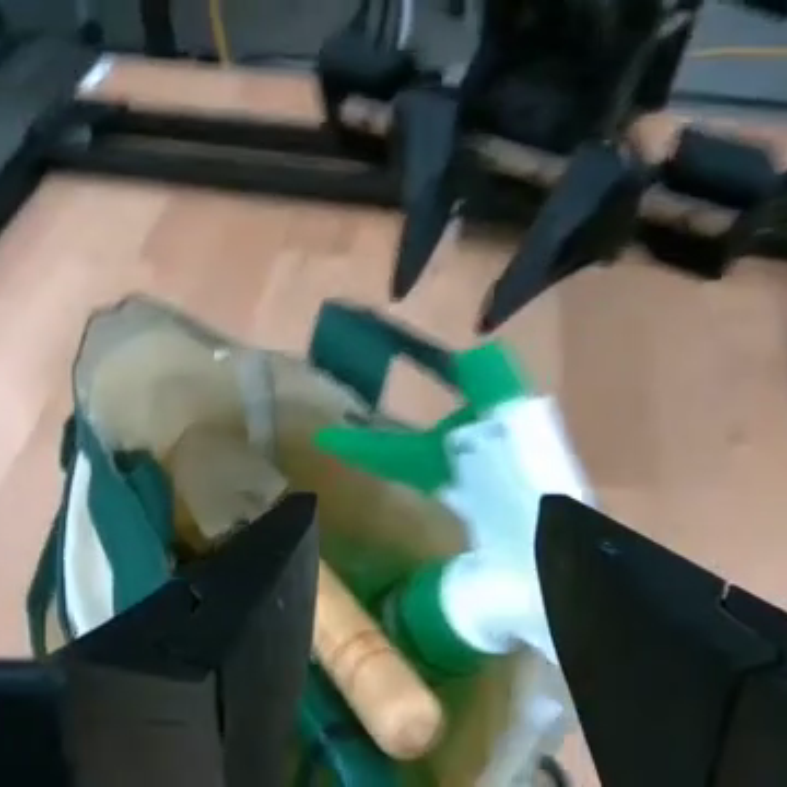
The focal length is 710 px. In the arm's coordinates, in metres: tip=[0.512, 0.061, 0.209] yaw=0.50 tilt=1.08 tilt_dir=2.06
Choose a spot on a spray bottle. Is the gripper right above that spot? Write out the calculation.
Spray bottle: at (497, 492)
Spot straight below the gripper: (397, 692)
Offset right in the image ≈ 0.021 m
Offset up in the image ≈ 0.032 m
Image right, in the arm's axes = (cos(yaw), sin(yaw)) = (cos(0.50), sin(0.50)) = (0.878, 0.479)
Image up, in the arm's axes = (-sin(yaw), cos(yaw)) = (-0.479, 0.878)
Move = offset right * image right + offset up * image up = 0.021 * (0.878, 0.479) + 0.032 * (-0.479, 0.878) = (0.003, 0.038) m
Goal = tip + move = (0.512, 0.061) + (0.003, 0.038) = (0.515, 0.099) m
Distance to move = sqrt(0.003^2 + 0.038^2) = 0.038 m
Lined up (within 0.02 m)? 0.038 >= 0.02, so no
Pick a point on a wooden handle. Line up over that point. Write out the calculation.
Wooden handle: at (366, 654)
Spot straight below the gripper: (397, 692)
Offset right in the image ≈ -0.008 m
Offset up in the image ≈ 0.011 m
Image right, in the arm's axes = (cos(yaw), sin(yaw)) = (cos(0.50), sin(0.50)) = (0.878, 0.479)
Image up, in the arm's axes = (-sin(yaw), cos(yaw)) = (-0.479, 0.878)
Move = offset right * image right + offset up * image up = -0.008 * (0.878, 0.479) + 0.011 * (-0.479, 0.878) = (-0.012, 0.006) m
Goal = tip + move = (0.512, 0.061) + (-0.012, 0.006) = (0.500, 0.067) m
Distance to move = sqrt((-0.012)^2 + 0.006^2) = 0.013 m
Already lined up (within 0.02 m)? 0.013 < 0.02, so yes
